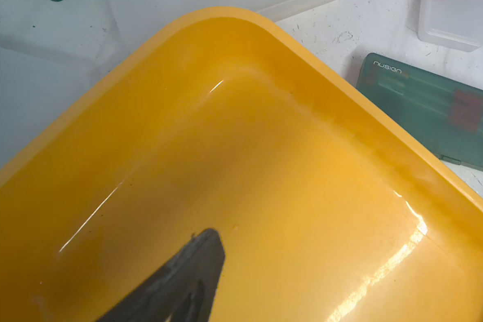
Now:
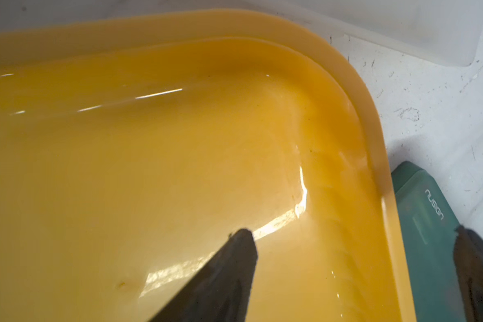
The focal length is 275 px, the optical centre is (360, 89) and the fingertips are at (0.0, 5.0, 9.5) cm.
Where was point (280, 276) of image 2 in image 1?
[335, 174]
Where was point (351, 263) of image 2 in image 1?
[363, 141]
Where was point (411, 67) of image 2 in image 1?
[324, 12]
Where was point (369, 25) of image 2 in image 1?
[272, 4]
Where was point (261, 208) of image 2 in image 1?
[282, 133]
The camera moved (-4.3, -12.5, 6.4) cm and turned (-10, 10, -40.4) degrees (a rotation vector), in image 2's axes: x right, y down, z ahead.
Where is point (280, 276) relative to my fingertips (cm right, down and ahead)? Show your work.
Same point in image 1: (335, 174)
Lens distortion: small
Corrected for the turn = (335, 174) rotated by (10, -10, 40.4) degrees = (256, 77)
Disparity in y = 77 - 276 = -199 px
Pixels from centre = 77 - 89 = -12 px
Depth = (focal length * move down - pixels from centre * move ahead) / disparity = (275 * (-12.5) - (-12) * 6.4) / (-199) = (-3437.5 - (-76.8)) / (-199) = -3360.7 / (-199) = 16.9 cm
Right of the camera ~ -4.9 cm
Down from the camera ~ 10.8 cm
From the fingertips = (right, down, depth) - fingertips = (-4.9, 10.8, 16.9) - (0.0, 5.0, 9.5) = (-4.9, 5.8, 7.4) cm
Between the fingers? no
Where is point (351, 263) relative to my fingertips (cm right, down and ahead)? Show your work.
Same point in image 1: (363, 141)
Lens distortion: small
Corrected for the turn = (363, 141) rotated by (10, -10, 40.4) degrees = (300, 70)
Disparity in y = 70 - 263 = -193 px
Pixels from centre = 70 - 89 = -19 px
Depth = (focal length * move down - pixels from centre * move ahead) / disparity = (275 * (-12.5) - (-19) * 6.4) / (-193) = (-3437.5 - (-121.6)) / (-193) = -3315.9 / (-193) = 17.2 cm
Right of the camera ~ -0.6 cm
Down from the camera ~ 10.2 cm
From the fingertips = (right, down, depth) - fingertips = (-0.6, 10.2, 17.2) - (0.0, 5.0, 9.5) = (-0.6, 5.2, 7.7) cm
Between the fingers? no
